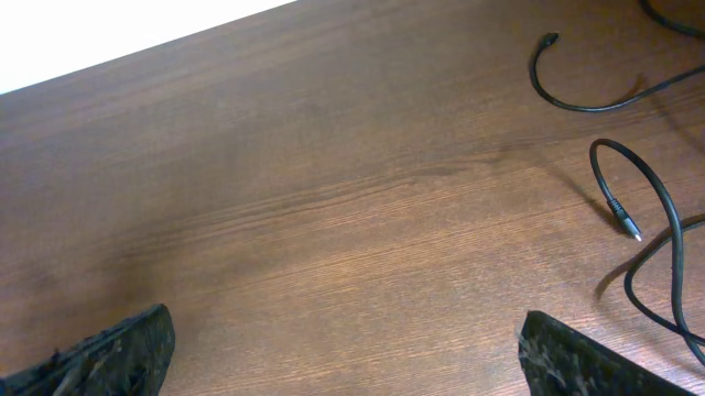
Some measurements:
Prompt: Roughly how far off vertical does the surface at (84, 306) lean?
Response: Roughly 90°.

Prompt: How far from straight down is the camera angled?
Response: Roughly 29°.

